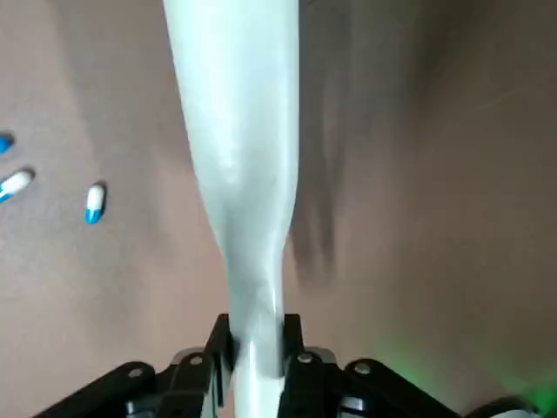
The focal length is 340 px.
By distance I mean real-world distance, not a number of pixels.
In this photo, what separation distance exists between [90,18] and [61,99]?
0.124 ft

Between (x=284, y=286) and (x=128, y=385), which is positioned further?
(x=284, y=286)

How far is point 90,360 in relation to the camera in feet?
0.767

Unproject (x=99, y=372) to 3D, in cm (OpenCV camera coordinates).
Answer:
(-13.0, 11.7, 24.2)

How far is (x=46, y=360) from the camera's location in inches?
8.82

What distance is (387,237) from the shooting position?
0.248 metres

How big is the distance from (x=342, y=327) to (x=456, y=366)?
0.189 metres

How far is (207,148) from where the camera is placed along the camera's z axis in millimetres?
104

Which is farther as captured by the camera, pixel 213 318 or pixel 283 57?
pixel 213 318

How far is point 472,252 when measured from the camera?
11.17 inches

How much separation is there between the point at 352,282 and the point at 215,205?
17.8cm

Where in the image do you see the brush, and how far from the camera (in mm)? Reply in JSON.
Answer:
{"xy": [234, 130], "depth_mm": 100}

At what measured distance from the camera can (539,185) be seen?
10.35 inches

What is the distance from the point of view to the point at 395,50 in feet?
0.592

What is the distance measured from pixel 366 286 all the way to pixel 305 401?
200 millimetres

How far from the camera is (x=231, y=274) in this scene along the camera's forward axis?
122 mm

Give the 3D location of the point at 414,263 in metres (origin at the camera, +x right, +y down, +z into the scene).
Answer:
(0.109, 0.043, 0.271)

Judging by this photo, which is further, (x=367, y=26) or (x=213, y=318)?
(x=213, y=318)
